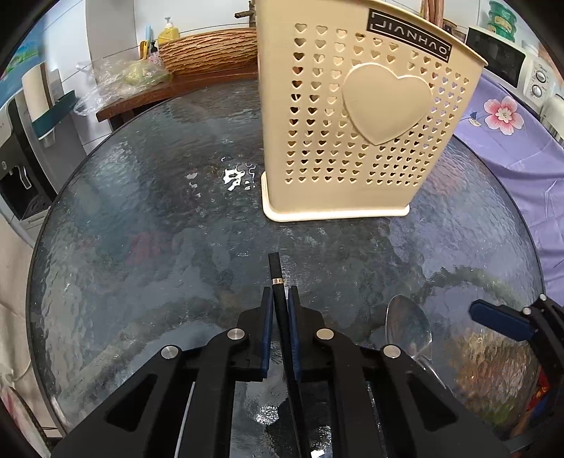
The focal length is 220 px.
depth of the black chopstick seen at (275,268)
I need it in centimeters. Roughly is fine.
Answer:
14 centimeters
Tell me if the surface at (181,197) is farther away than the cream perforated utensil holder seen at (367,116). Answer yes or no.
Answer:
Yes
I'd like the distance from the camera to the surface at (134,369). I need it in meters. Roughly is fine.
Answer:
0.10 meters
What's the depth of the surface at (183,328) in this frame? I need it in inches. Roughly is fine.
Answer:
5 inches
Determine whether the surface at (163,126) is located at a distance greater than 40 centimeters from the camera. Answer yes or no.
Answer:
No
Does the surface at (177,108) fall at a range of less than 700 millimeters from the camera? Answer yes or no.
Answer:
Yes
